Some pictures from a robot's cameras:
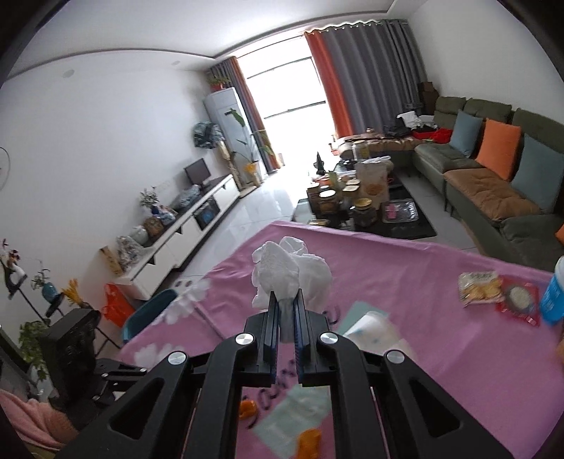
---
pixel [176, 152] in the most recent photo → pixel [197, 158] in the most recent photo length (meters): 0.41
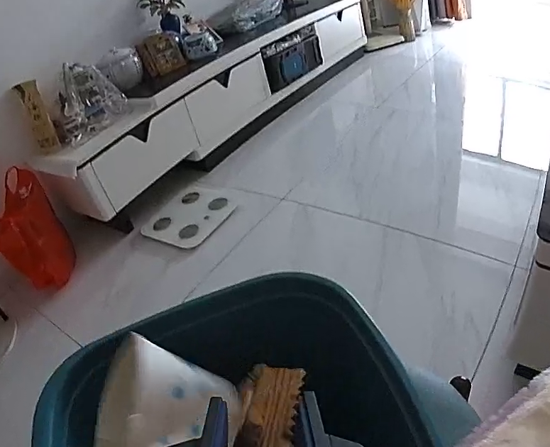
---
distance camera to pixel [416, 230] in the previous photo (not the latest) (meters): 0.77
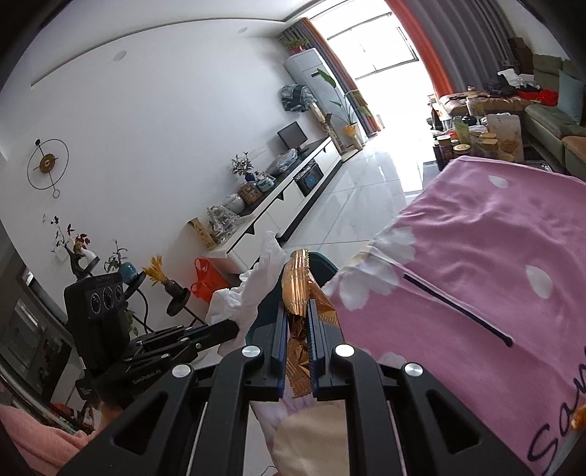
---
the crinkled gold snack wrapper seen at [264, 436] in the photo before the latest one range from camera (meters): 0.10
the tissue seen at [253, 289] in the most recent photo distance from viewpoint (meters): 0.18
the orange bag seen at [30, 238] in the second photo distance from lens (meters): 1.31
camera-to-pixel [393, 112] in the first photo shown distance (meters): 2.64
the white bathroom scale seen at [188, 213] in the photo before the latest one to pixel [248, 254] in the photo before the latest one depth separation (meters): 0.24
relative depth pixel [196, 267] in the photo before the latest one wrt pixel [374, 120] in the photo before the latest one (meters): -0.55
